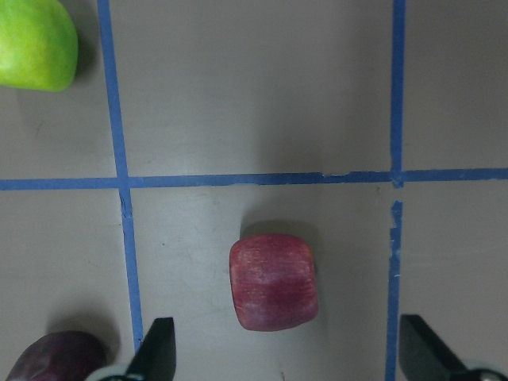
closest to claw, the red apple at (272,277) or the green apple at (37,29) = the red apple
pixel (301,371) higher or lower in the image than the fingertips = lower
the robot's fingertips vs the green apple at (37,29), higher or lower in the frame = lower
